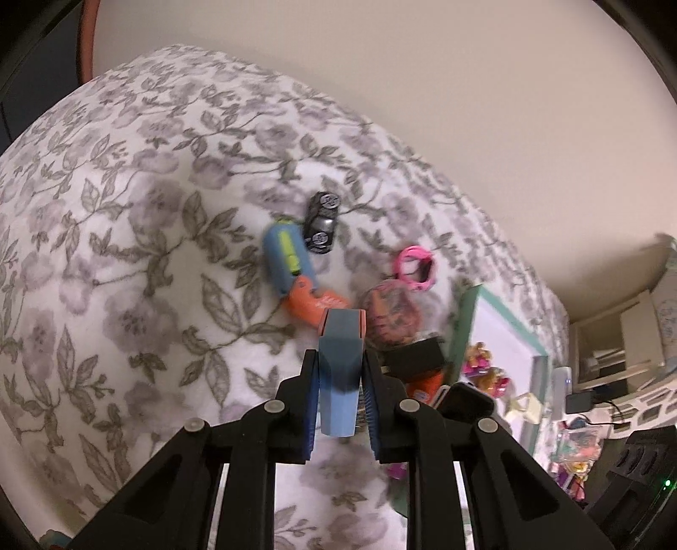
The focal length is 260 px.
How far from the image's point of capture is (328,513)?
0.17 m

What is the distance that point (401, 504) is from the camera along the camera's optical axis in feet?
0.62

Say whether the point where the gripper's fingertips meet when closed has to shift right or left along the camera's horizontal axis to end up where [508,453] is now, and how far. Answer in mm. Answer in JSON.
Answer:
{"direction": "right", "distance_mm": 50}

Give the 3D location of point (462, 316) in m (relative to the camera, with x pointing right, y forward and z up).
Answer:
(0.160, 0.305, -0.033)

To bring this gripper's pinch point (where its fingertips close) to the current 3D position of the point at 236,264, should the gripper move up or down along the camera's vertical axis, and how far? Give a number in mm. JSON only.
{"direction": "up", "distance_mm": 59}

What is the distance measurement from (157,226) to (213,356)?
0.14 meters

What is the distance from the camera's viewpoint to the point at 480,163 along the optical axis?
396 millimetres

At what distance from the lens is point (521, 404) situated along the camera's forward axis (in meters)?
0.26

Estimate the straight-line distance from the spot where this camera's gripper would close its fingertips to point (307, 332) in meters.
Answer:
0.10

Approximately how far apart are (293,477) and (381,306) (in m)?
0.18

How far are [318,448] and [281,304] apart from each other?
0.440 ft

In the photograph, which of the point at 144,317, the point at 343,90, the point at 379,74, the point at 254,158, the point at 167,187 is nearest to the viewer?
the point at 144,317

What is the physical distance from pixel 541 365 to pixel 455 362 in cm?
24.9

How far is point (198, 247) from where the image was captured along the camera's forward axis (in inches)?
8.54

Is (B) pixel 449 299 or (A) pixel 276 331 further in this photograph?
(B) pixel 449 299

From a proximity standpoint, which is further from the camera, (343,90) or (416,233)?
(343,90)

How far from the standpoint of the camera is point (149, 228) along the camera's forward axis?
200 mm

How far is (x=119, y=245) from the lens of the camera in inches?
7.18

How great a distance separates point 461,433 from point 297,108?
45.7 centimetres

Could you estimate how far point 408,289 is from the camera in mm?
263

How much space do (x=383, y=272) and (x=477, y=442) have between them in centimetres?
24.0

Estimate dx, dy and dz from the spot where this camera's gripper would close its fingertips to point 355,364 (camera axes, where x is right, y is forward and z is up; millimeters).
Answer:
(8, -19, 2)

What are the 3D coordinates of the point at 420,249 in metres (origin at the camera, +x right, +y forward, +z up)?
(0.102, 0.307, 0.051)

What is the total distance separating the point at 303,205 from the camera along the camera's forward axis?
281mm

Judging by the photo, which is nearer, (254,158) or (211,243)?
(211,243)

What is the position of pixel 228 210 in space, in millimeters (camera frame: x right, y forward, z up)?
(-109, 236, 81)

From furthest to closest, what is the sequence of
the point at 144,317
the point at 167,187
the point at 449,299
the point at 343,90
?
the point at 343,90, the point at 449,299, the point at 167,187, the point at 144,317
